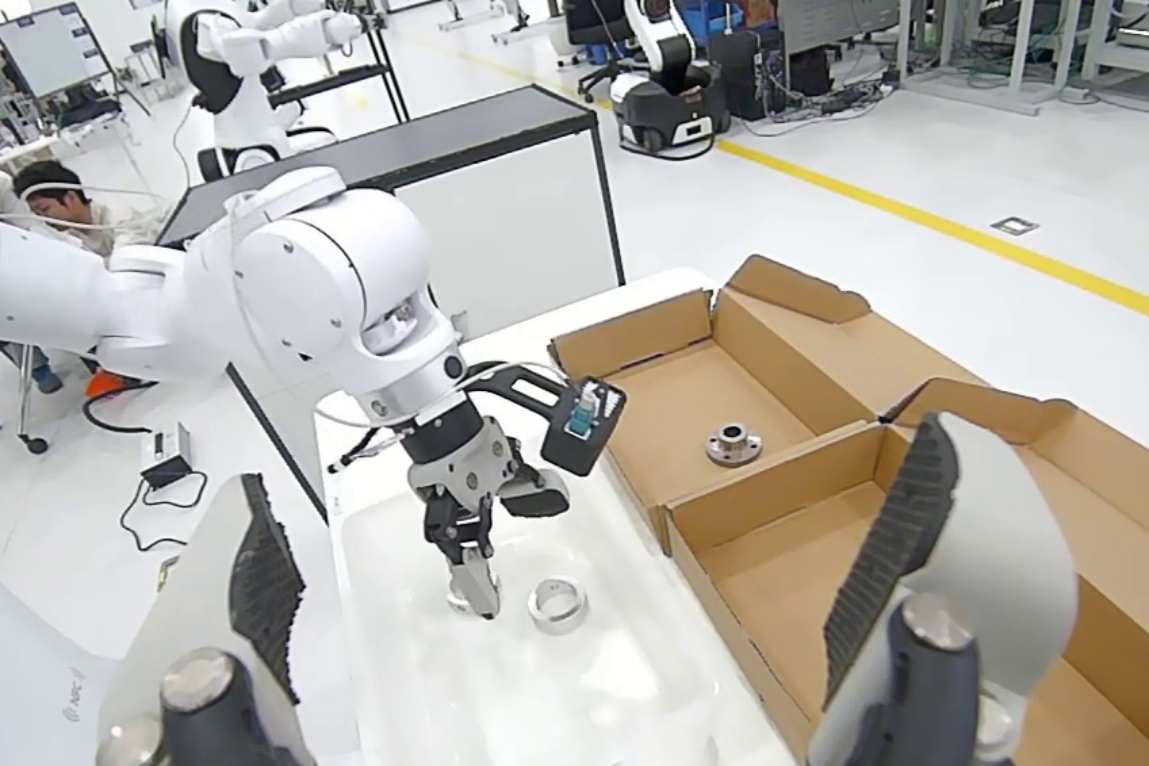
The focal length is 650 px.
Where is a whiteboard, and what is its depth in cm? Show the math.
Pixel: (56, 50)
Edge pixels: (15, 63), (92, 34)
Size in pixels = √((92 - 15)² + (63 - 34)²) = 82 px
Actual size ≈ 51.3 cm
Distance = focal length · actual size / size in pixels = 650 · 51.3 / 82 = 406.6 cm
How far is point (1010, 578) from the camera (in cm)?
8.0
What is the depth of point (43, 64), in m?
4.02
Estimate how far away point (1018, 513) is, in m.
0.08
